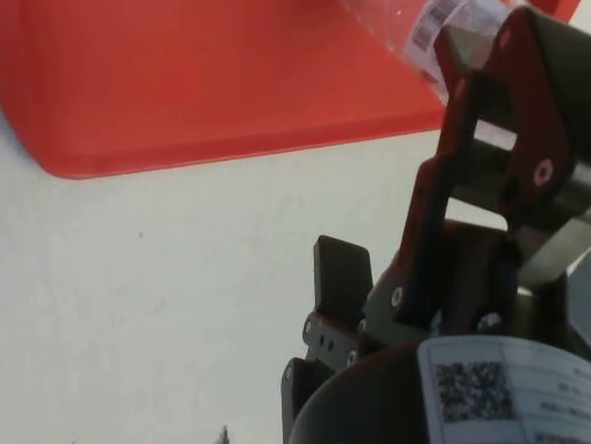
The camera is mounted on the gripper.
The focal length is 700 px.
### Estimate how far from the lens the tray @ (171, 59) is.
41.8 centimetres

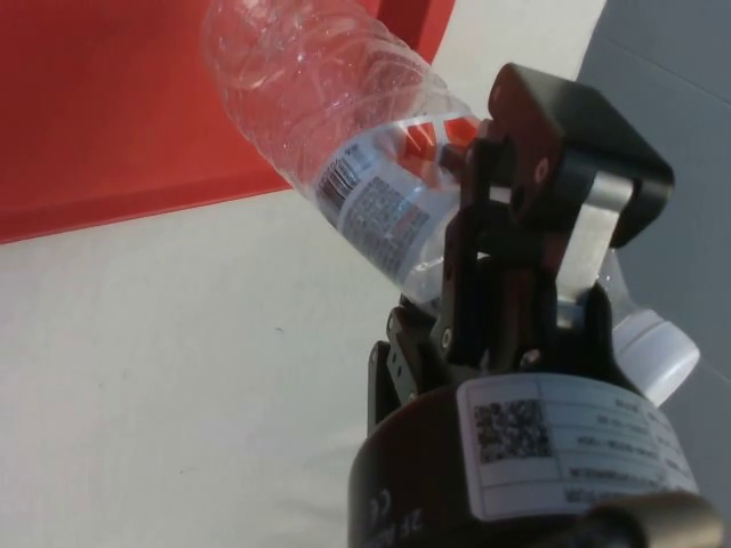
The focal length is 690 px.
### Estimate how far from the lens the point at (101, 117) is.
35.6 centimetres

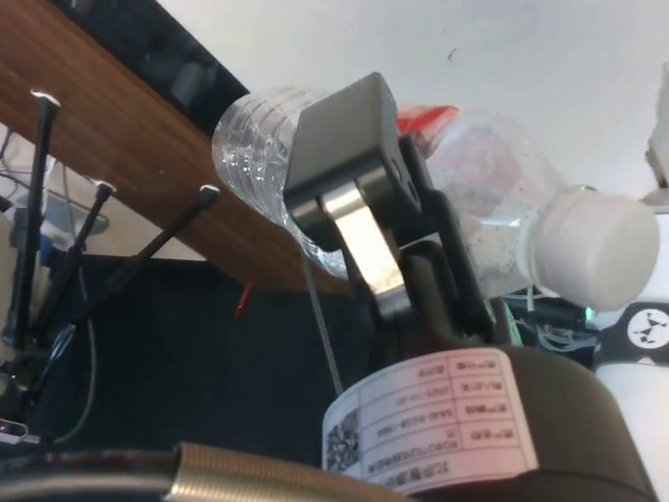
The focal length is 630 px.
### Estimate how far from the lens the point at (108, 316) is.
155.7 centimetres

